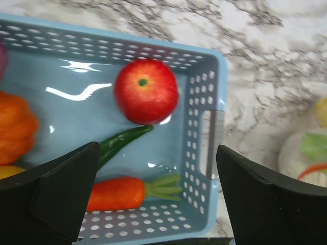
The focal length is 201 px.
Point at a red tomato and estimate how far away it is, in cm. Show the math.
Pixel: (146, 92)
Opposite edges: (146, 58), (146, 125)
Apparent size = 125 - 58 = 67 px
Actual size: about 7.4 cm
Distance = focal length * actual size / apparent size = 201 * 7.4 / 67 = 22.2 cm
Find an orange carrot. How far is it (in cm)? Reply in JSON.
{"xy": [115, 193], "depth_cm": 24.1}
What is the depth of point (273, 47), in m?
0.340
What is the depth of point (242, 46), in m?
0.322
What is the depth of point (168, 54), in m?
0.221
